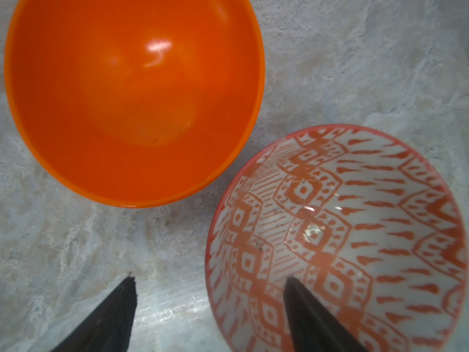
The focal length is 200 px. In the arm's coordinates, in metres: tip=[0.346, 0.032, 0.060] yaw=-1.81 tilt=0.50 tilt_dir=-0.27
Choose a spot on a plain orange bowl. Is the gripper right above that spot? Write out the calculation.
Plain orange bowl: at (134, 82)
Going straight down, the gripper lands at: (214, 288)
Offset right in the image ≈ -0.048 m
Offset up in the image ≈ 0.103 m
Image right, in the arm's axes = (cos(yaw), sin(yaw)) = (cos(-1.81), sin(-1.81)) = (-0.237, -0.972)
Image up, in the arm's axes = (-sin(yaw), cos(yaw)) = (0.972, -0.237)
Move = offset right · image right + offset up · image up = -0.048 · (-0.237, -0.972) + 0.103 · (0.972, -0.237) = (0.111, 0.022) m
Goal = tip + move = (0.346, 0.032) + (0.111, 0.022) = (0.457, 0.054) m
Distance to move = √(0.111² + 0.022²) = 0.113 m
Lined up (within 0.02 m)? 0.113 ≥ 0.02, so no
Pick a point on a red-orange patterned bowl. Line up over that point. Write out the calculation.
Red-orange patterned bowl: at (337, 211)
Going straight down, the gripper lands at: (214, 288)
Offset right in the image ≈ 0.083 m
Offset up in the image ≈ 0.031 m
Image right, in the arm's axes = (cos(yaw), sin(yaw)) = (cos(-1.81), sin(-1.81)) = (-0.237, -0.972)
Image up, in the arm's axes = (-sin(yaw), cos(yaw)) = (0.972, -0.237)
Move = offset right · image right + offset up · image up = 0.083 · (-0.237, -0.972) + 0.031 · (0.972, -0.237) = (0.010, -0.088) m
Goal = tip + move = (0.346, 0.032) + (0.010, -0.088) = (0.356, -0.056) m
Distance to move = √(0.010² + (-0.088)²) = 0.089 m
Lined up before moving (within 0.02 m)? 0.089 ≥ 0.02, so no
